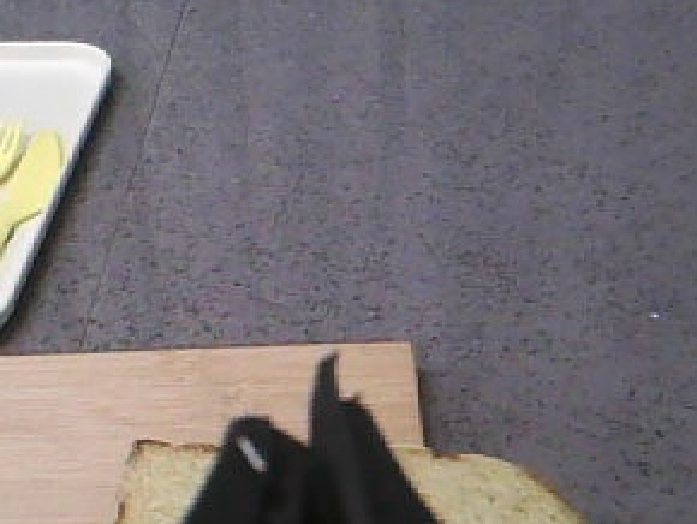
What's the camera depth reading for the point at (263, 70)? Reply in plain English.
I'd say 66.5 cm.

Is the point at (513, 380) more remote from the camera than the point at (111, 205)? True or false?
False.

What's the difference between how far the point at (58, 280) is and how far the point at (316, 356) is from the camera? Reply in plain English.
I'd say 6.9 cm.

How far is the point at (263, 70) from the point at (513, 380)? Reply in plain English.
About 28.2 cm apart.

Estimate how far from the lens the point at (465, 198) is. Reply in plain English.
Roughly 55.6 cm from the viewpoint.

